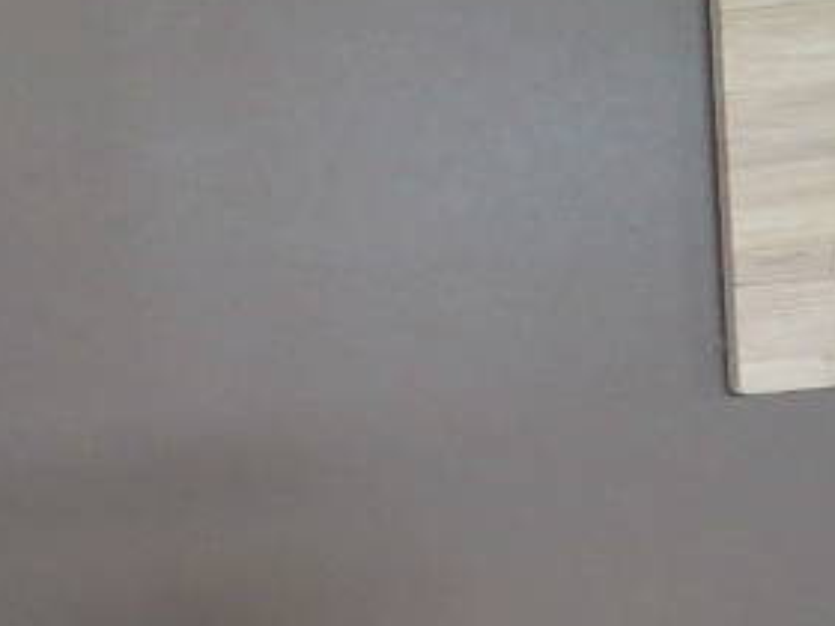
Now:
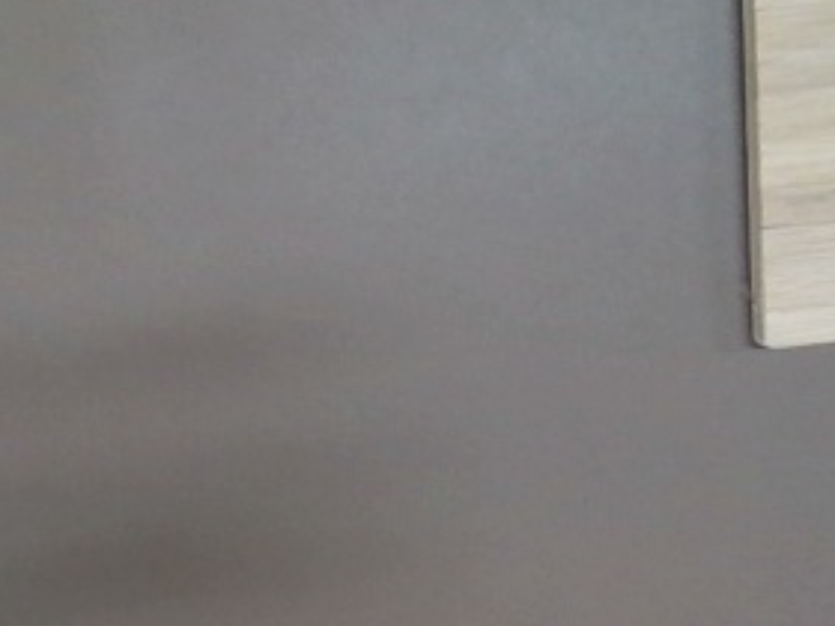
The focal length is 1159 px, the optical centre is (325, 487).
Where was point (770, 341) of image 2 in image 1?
[745, 388]
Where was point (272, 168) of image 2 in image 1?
[294, 228]
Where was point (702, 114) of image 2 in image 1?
[679, 185]
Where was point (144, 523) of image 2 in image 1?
[169, 550]
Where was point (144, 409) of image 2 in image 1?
[173, 445]
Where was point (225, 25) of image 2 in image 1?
[254, 102]
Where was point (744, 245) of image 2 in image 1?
[719, 302]
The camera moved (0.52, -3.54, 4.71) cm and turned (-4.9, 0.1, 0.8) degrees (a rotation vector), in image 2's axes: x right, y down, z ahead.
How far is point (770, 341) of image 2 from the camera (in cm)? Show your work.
In image 1: (745, 388)
Lens distortion: small
Without the rotation = (745, 388) rotated by (4.9, -0.1, -0.8) degrees = (745, 281)
Disparity in y = 281 - 341 = -60 px
Pixels from centre = 281 - 487 = -206 px
Depth = (focal length × move down - pixels from centre × move ahead) / disparity = (1159 × (-3.54) - (-206) × 4.71) / (-60) = (-4102.86 - (-970.26)) / (-60) = -3132.6 / (-60) = 52.2 cm
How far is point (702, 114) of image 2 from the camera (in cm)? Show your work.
In image 1: (679, 185)
Lens distortion: small
Without the rotation = (679, 185) rotated by (4.9, -0.1, -0.8) degrees = (681, 72)
Disparity in y = 72 - 114 = -42 px
Pixels from centre = 72 - 487 = -415 px
Depth = (focal length × move down - pixels from centre × move ahead) / disparity = (1159 × (-3.54) - (-415) × 4.71) / (-42) = (-4102.86 - (-1954.65)) / (-42) = -2148.21 / (-42) = 51.1 cm
